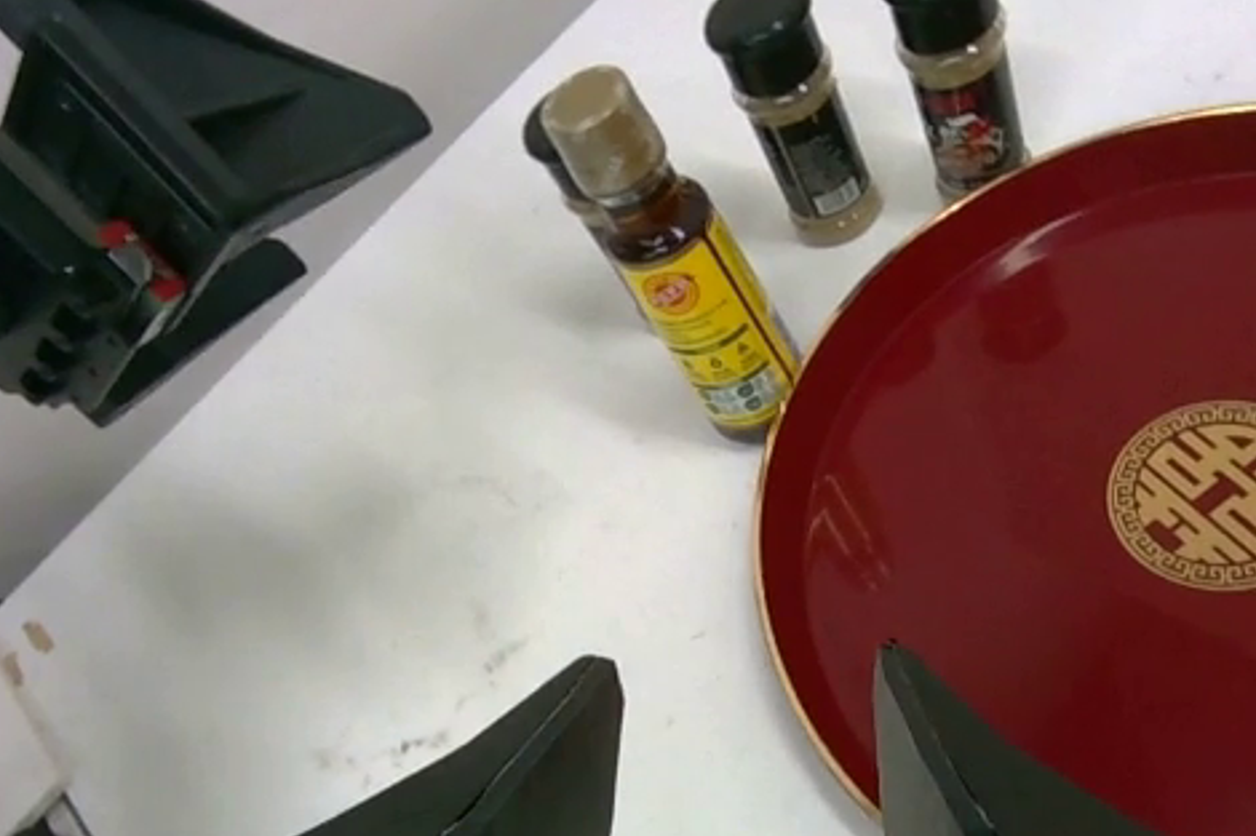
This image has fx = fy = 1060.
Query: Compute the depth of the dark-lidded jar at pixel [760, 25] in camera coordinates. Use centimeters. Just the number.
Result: 37.2
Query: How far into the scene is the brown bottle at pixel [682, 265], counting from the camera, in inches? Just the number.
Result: 13.4
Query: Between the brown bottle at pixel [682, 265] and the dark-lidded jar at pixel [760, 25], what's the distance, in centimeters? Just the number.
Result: 10.3
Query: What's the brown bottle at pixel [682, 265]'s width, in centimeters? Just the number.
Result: 3.6
